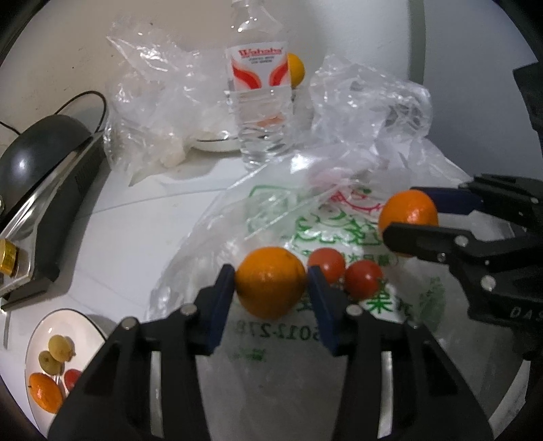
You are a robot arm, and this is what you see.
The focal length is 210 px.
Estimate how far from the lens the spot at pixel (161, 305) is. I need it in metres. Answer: 0.085
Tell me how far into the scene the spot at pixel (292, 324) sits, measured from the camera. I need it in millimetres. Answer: 127
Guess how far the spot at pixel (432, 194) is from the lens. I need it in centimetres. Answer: 11.2
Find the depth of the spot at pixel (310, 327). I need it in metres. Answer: 0.124
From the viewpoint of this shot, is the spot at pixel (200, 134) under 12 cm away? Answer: no
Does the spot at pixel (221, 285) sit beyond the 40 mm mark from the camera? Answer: yes
